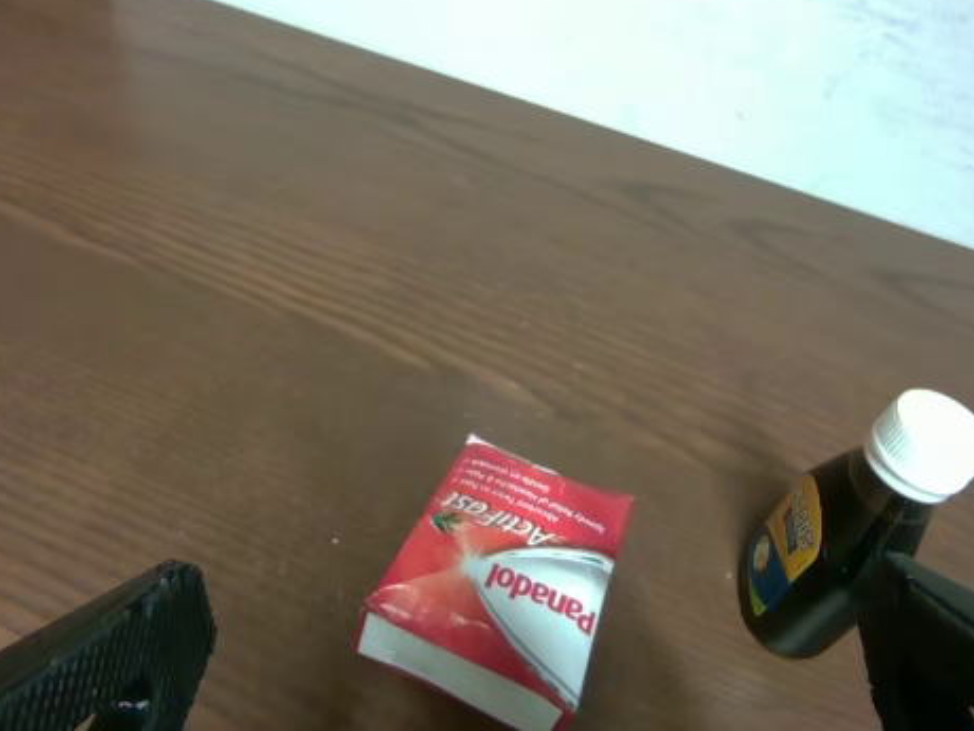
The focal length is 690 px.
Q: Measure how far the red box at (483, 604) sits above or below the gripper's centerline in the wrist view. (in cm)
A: Move 9.6 centimeters down.
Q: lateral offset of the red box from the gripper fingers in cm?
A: Roughly 1.1 centimeters left.
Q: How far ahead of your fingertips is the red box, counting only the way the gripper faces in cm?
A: It's 8.9 centimeters.
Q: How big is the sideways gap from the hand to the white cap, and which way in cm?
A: That's 12.2 centimeters right.
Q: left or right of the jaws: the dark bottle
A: Right, that's it.
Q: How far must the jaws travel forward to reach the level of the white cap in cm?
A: Roughly 9.9 centimeters ahead of the tips.
